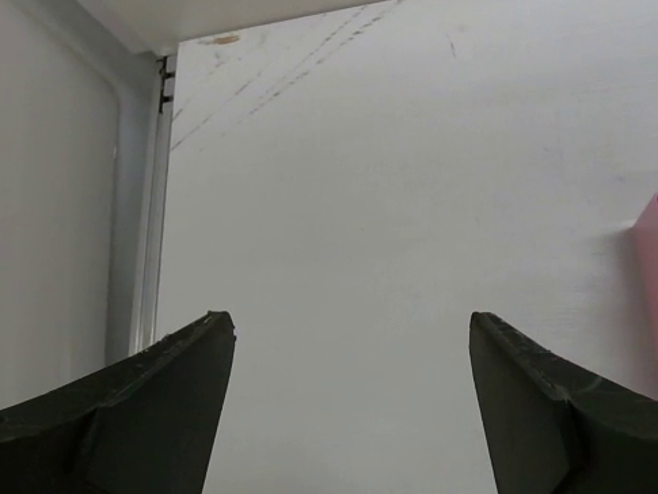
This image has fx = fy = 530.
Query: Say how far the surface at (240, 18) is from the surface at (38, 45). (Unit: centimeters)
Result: Approximately 20.7cm.
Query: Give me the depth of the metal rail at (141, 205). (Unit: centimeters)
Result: Approximately 60.0cm.
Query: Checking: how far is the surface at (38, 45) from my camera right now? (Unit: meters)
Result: Approximately 0.566m.
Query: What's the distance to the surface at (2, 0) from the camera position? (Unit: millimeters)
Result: Approximately 525mm.
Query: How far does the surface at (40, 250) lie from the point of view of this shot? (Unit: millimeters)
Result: Approximately 522mm.
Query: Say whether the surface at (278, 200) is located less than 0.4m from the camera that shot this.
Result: Nope.
